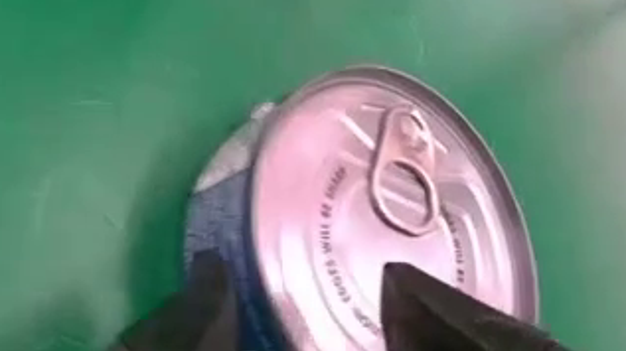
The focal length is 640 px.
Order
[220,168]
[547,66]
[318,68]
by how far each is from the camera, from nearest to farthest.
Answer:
[220,168]
[318,68]
[547,66]

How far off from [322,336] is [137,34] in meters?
0.085

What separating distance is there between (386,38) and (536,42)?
98 millimetres

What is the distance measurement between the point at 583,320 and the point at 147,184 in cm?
17.0

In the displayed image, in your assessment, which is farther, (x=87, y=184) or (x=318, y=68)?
(x=318, y=68)

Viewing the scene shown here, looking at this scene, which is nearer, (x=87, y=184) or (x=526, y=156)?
(x=87, y=184)

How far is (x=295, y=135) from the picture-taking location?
0.134 m

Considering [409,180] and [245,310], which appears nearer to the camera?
[245,310]

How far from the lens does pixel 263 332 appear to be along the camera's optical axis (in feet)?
0.388

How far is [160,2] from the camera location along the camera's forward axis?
0.160 metres

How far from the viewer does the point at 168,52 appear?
0.516 ft

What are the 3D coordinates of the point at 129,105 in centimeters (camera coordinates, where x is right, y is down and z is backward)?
(-4.2, -1.6, -14.5)

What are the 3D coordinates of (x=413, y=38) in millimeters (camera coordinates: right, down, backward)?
(34, -48, -227)

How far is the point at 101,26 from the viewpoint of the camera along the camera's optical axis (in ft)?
0.482

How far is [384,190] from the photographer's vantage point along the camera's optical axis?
0.143 m

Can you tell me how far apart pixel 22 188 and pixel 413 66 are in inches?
5.51

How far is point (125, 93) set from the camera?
14.5cm

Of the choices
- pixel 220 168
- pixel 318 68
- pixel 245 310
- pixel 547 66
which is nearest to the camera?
pixel 245 310

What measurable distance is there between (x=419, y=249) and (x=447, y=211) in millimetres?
15

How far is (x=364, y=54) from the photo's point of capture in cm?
20.6

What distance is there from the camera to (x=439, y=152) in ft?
0.522

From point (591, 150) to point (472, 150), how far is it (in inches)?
5.46

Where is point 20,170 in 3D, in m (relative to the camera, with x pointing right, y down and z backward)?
(-0.059, -0.001, -0.124)
